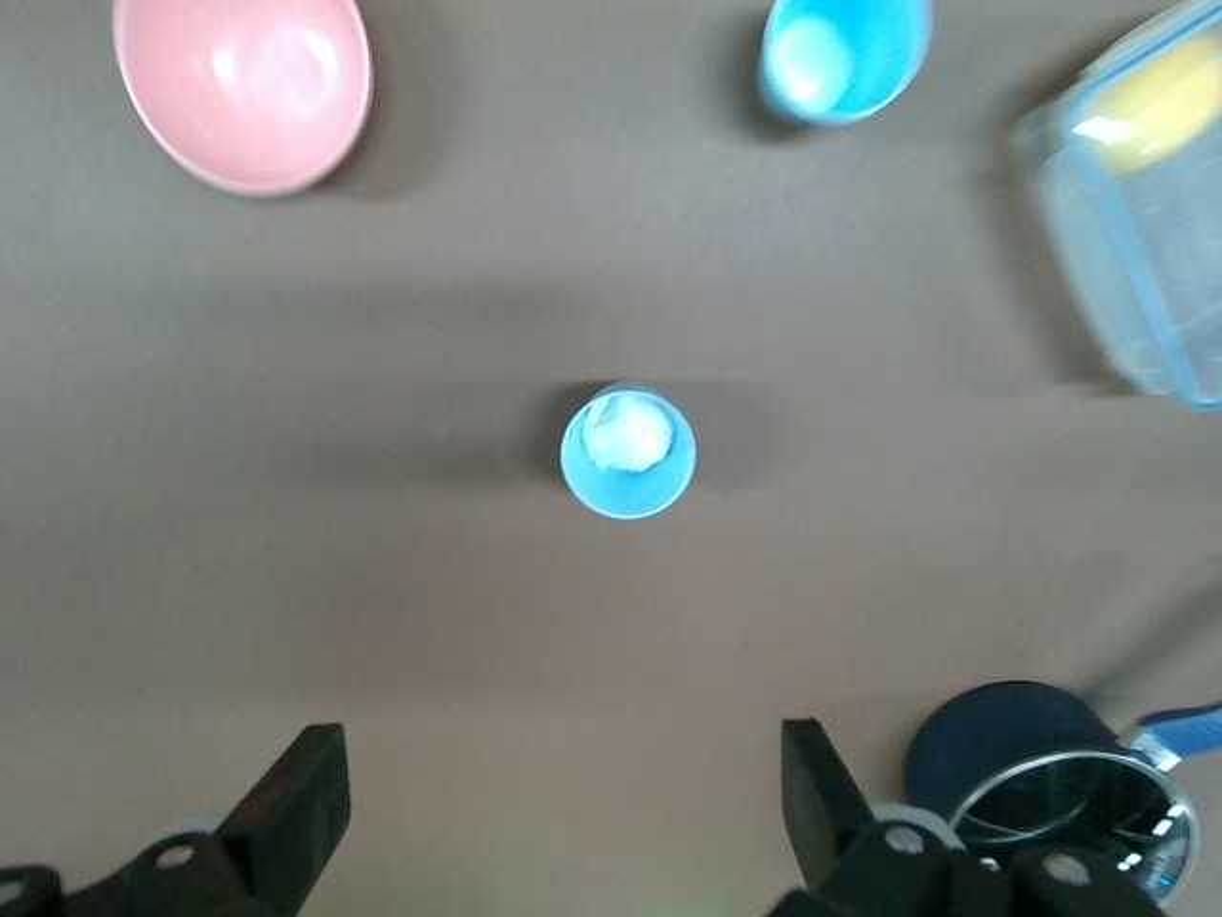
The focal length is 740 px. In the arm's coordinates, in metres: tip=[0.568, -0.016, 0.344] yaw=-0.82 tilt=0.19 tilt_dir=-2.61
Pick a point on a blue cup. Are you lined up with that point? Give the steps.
Blue cup: pixel (631, 444)
Going straight down, the gripper lands at: (613, 406)
Offset right in the picture ~ 0.010 m
Offset up in the picture ~ -0.024 m
Picture right, in the arm's axes = (cos(yaw), sin(yaw)) = (cos(-0.82), sin(-0.82)) = (0.682, -0.731)
Picture up, in the arm's axes = (-sin(yaw), cos(yaw)) = (0.731, 0.682)
Move = offset right * picture right + offset up * picture up = 0.010 * (0.682, -0.731) + (-0.024) * (0.731, 0.682) = (-0.011, -0.024) m
Goal = tip + move = (0.568, -0.016) + (-0.011, -0.024) = (0.557, -0.040) m
Length of the move = sqrt((-0.011)**2 + (-0.024)**2) = 0.026 m
Lined up (within 0.02 m)? 0.026 >= 0.02, so no
